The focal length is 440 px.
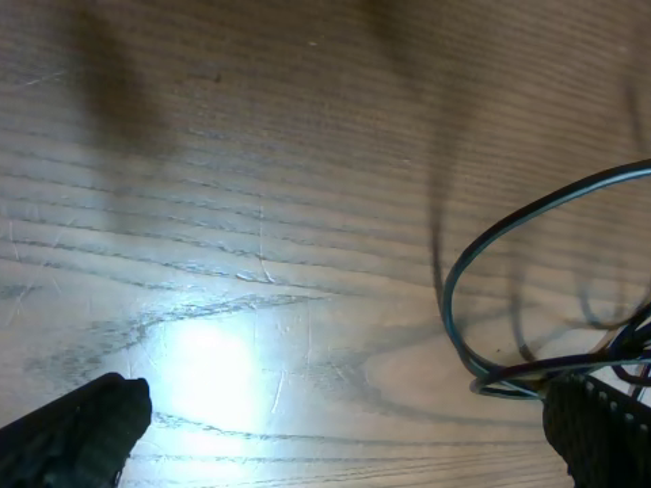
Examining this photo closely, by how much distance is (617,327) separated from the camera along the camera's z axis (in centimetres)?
25.0

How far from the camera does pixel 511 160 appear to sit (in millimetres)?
194

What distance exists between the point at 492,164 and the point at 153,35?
0.141 m

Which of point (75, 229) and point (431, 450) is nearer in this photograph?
point (75, 229)

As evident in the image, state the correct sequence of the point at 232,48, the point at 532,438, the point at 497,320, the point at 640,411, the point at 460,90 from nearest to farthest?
the point at 640,411 → the point at 232,48 → the point at 460,90 → the point at 497,320 → the point at 532,438

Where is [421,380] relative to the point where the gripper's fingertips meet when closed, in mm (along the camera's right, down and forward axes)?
(44, 35, 126)

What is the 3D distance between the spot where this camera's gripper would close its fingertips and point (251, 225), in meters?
0.092

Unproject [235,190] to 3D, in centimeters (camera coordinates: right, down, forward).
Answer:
(-3.3, -2.0, 16.6)

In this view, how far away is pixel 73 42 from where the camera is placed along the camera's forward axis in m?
0.138

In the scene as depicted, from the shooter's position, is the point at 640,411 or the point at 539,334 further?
the point at 539,334

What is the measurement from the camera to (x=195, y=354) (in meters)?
0.182

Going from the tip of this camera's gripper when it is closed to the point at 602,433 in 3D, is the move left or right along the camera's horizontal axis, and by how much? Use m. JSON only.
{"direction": "right", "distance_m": 0.048}

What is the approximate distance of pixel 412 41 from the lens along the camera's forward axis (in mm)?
165

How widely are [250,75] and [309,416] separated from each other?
0.498ft

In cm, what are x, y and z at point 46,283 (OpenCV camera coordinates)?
(-9.7, 1.4, 15.8)

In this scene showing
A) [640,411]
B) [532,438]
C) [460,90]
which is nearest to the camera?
[640,411]

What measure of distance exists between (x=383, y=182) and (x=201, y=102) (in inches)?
2.96

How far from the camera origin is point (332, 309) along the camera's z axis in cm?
19.3

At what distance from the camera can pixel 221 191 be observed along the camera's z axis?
0.164 metres

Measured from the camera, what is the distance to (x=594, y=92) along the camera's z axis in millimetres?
194

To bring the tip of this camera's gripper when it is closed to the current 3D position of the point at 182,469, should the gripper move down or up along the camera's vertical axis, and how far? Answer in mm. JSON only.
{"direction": "down", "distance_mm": 67}

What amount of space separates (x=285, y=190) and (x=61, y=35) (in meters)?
0.084

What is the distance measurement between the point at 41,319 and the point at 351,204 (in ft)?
0.399

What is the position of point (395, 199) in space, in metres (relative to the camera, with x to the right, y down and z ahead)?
(0.030, -0.019, 0.185)

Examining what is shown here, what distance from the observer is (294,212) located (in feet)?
0.572
